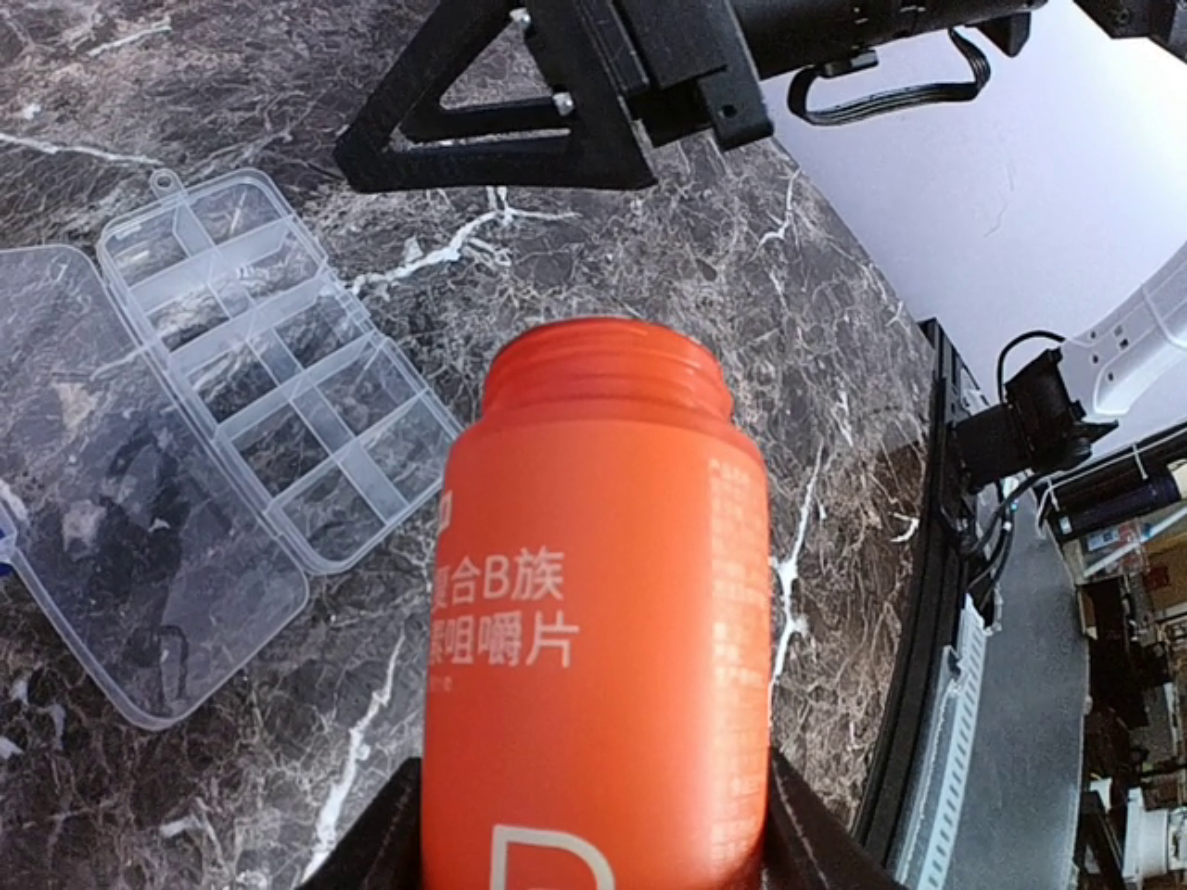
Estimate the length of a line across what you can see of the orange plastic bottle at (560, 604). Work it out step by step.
Real size ≈ 4.5 cm
Endpoints: (433, 604), (768, 604)
Size in pixels = 768 − 433 = 335 px
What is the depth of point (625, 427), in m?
0.079
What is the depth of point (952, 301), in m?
0.620
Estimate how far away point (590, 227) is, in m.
0.308
